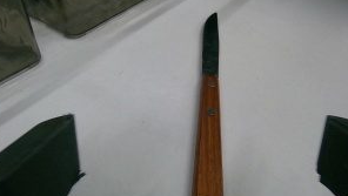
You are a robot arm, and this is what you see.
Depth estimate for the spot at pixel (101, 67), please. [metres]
0.200
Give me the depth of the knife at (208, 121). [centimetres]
16.2
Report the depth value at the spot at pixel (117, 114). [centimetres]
17.0
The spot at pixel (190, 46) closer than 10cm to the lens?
no
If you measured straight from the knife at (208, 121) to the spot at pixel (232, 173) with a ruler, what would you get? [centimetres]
3.5
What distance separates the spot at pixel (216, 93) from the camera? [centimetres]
18.3
